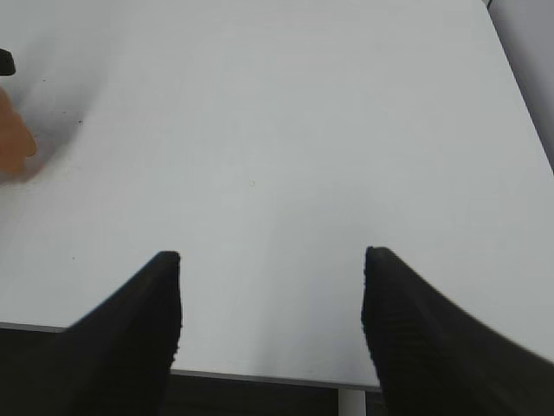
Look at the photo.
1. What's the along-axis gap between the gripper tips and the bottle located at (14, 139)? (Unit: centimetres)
Roughly 28.1 cm.
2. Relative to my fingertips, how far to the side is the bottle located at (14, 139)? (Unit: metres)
0.232 m to the left.
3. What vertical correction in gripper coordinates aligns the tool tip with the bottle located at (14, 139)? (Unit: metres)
0.045 m down.
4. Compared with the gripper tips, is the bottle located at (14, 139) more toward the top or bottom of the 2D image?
Top.
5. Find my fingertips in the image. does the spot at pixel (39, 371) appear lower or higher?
Lower.
